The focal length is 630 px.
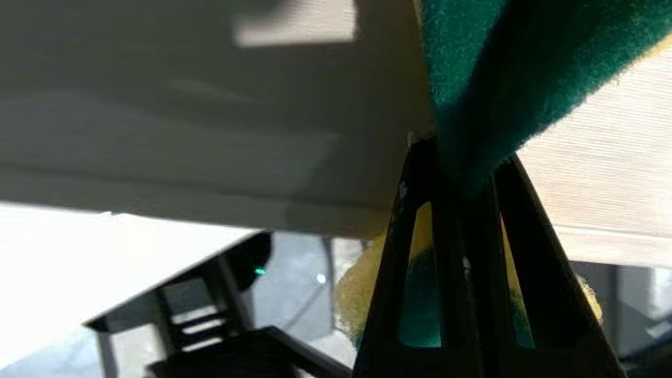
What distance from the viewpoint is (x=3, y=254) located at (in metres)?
0.264

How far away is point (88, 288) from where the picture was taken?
0.935 feet

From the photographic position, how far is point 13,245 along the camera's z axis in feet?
0.865

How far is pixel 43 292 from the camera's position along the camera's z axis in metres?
0.278

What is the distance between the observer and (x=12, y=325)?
277 mm

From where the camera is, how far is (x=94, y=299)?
0.288 meters

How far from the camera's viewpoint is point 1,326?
0.276m

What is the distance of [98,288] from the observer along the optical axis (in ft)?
0.941
